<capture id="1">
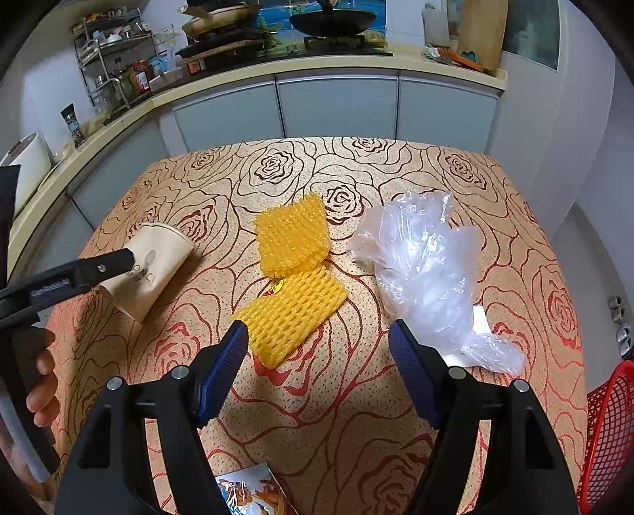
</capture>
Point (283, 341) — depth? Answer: around 148 mm
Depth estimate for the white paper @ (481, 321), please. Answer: around 150 mm
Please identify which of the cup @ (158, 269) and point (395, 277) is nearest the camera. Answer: point (395, 277)
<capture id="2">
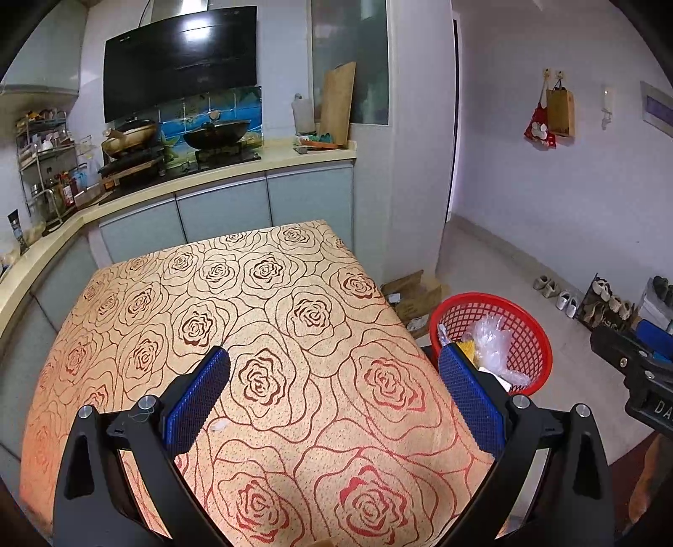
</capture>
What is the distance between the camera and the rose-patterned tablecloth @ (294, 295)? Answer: around 397 mm
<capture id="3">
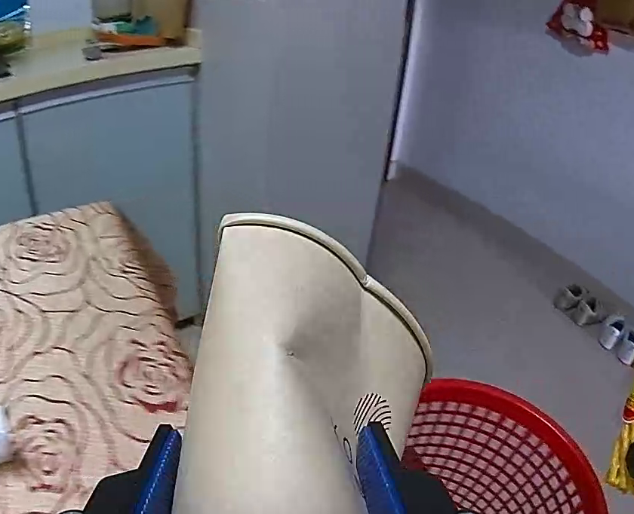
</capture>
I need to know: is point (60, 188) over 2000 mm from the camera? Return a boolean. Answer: false
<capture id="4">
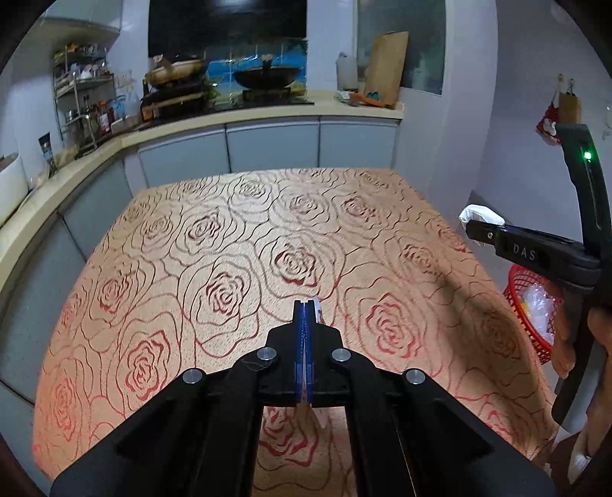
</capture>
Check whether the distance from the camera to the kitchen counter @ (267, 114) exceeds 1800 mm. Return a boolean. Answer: false
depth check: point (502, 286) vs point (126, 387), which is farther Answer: point (502, 286)
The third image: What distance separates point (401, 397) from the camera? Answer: around 131 mm
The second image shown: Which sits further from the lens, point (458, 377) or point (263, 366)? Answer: point (263, 366)
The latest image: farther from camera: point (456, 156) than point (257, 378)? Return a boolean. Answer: true
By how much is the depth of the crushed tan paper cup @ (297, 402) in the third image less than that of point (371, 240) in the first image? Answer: 57 mm
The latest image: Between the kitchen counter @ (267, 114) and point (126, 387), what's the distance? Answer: around 872 mm
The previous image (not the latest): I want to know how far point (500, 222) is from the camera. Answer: around 1992 mm
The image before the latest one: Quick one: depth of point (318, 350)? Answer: around 116 mm
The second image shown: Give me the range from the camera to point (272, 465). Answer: around 188 mm
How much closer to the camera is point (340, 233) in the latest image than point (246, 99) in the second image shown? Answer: 787 mm
